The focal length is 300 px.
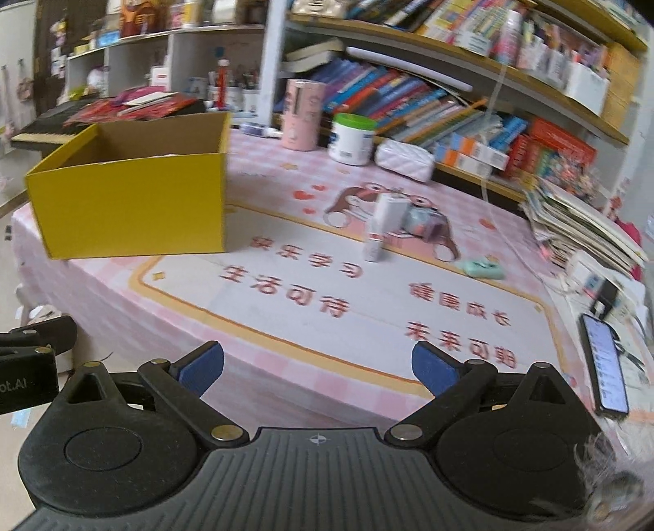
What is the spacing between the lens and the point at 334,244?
39.2 centimetres

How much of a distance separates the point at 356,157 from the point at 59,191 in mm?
556

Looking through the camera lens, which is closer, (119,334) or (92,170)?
(92,170)

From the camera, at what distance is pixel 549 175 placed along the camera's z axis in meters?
0.586

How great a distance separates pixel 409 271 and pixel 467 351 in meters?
0.128

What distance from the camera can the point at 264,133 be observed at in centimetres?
70.6

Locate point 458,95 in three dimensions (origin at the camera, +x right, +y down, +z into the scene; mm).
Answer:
(357, -442, 610)

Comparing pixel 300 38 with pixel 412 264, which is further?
pixel 300 38

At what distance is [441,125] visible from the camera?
2.167 feet

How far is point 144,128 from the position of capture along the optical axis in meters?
0.396

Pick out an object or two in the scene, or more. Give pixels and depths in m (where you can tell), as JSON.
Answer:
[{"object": "white charger-like block", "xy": [388, 213], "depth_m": 0.417}, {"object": "yellow cardboard box", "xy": [131, 204], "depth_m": 0.271}, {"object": "phone", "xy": [605, 364]}, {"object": "pink tin", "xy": [303, 114], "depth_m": 0.609}, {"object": "table", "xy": [286, 311], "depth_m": 0.292}, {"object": "mint green clip", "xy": [482, 268], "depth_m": 0.383}]

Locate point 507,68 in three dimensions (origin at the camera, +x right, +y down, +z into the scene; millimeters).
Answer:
(428, -453, 466)

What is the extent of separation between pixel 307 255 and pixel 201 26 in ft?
2.930

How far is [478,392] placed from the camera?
0.234ft

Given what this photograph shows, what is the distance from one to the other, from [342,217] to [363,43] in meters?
0.557

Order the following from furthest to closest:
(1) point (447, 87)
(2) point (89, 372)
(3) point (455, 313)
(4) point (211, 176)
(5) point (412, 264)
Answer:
(1) point (447, 87)
(5) point (412, 264)
(3) point (455, 313)
(4) point (211, 176)
(2) point (89, 372)

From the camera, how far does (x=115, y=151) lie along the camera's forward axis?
0.401 metres

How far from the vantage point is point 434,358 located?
0.113 meters
